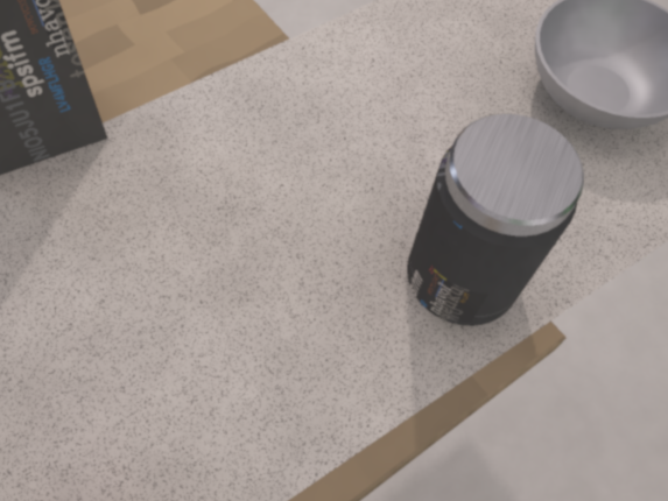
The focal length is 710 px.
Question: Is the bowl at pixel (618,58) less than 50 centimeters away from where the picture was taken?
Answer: No.

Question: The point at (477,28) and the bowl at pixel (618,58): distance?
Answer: 12.3 centimeters.

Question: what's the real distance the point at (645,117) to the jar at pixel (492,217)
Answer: 22.7 centimeters.

